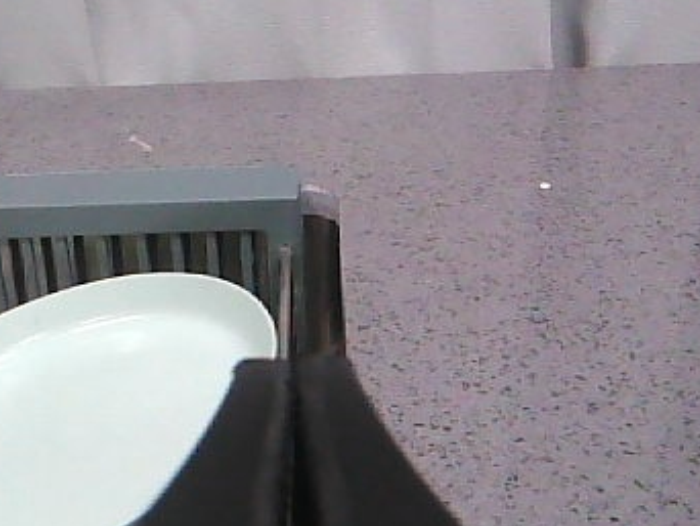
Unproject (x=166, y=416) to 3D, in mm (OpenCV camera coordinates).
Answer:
(-70, 59, 386)

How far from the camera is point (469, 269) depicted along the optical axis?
0.421 m

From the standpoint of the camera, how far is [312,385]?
0.349ft

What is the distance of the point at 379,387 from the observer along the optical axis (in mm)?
347

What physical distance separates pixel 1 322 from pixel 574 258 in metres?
0.249

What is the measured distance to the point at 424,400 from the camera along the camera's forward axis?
340 mm

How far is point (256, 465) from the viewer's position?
0.090 meters

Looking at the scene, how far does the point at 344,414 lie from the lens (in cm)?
10.0

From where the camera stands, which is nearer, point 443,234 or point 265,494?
point 265,494

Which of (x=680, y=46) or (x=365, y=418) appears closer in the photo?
(x=365, y=418)

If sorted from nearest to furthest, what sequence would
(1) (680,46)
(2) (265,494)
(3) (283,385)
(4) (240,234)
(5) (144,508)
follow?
1. (2) (265,494)
2. (3) (283,385)
3. (5) (144,508)
4. (4) (240,234)
5. (1) (680,46)

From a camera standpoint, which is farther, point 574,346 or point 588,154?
point 588,154

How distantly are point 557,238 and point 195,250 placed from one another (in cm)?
17.2

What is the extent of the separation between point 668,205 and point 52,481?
0.975 ft

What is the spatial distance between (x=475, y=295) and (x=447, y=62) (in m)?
0.284

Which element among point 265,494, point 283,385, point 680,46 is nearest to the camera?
point 265,494

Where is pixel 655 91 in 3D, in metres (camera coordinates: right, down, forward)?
(0.181, -0.102, 0.597)

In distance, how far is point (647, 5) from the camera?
643 millimetres

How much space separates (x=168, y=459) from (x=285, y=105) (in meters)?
0.300

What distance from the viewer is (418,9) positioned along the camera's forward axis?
641 millimetres

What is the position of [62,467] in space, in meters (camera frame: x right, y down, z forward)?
(-0.106, 0.075, 0.373)

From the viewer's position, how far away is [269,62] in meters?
0.654

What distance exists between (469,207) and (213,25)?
0.259 m
